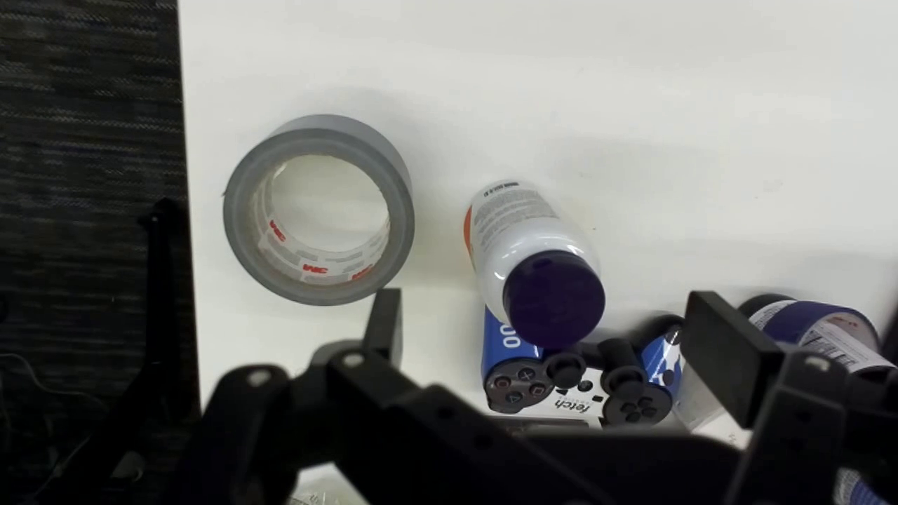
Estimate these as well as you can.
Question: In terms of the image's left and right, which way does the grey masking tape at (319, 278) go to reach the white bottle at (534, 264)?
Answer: right

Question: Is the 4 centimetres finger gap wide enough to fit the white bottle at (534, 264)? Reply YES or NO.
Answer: NO

